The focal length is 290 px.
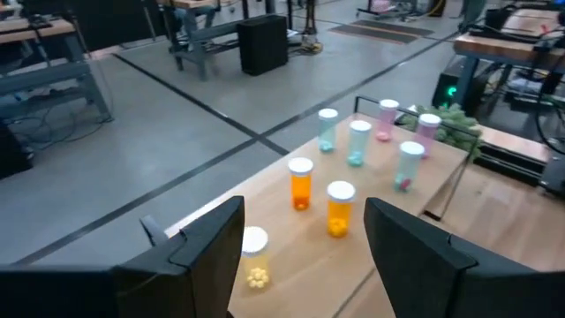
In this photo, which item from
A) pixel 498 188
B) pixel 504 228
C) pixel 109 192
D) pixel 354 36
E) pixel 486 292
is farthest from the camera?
pixel 354 36

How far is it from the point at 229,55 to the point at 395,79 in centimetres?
223.6

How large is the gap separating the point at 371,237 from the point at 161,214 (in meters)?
1.774

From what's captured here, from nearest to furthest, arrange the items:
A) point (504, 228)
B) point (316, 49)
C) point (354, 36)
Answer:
point (504, 228) < point (316, 49) < point (354, 36)

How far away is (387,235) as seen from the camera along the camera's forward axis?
3.50 inches

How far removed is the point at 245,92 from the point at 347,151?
2717 mm

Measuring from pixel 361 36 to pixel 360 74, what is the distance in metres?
1.576

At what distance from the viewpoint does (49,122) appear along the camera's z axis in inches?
103.47

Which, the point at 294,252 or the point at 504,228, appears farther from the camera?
the point at 504,228

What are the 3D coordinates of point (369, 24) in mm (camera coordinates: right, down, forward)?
(1495, -2404, 4989)

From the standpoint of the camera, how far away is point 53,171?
2044 millimetres

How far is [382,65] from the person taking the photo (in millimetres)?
3419

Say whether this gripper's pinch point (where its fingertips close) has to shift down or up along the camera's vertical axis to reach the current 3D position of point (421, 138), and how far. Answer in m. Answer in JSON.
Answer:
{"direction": "up", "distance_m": 0.052}

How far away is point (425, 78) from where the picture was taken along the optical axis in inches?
121.04

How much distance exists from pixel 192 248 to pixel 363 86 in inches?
124.11

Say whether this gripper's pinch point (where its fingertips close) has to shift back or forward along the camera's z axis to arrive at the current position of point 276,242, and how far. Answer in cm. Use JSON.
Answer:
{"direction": "forward", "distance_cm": 19.7}

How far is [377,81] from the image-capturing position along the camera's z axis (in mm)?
3057

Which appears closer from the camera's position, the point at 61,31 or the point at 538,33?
the point at 538,33

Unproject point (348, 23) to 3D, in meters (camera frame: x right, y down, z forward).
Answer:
(1.147, -2.472, 5.102)

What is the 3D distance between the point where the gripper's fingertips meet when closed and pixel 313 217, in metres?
0.229

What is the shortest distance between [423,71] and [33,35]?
3629 millimetres

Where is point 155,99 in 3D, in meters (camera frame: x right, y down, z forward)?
(-1.331, -0.641, 2.949)

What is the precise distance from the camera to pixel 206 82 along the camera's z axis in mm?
3246

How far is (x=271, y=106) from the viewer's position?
272.5cm

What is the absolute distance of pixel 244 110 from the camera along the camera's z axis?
8.801 feet

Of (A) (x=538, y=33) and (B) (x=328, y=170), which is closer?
(B) (x=328, y=170)

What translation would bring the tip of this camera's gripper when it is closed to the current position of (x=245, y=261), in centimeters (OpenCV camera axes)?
(-4.3, 6.6, 13.3)
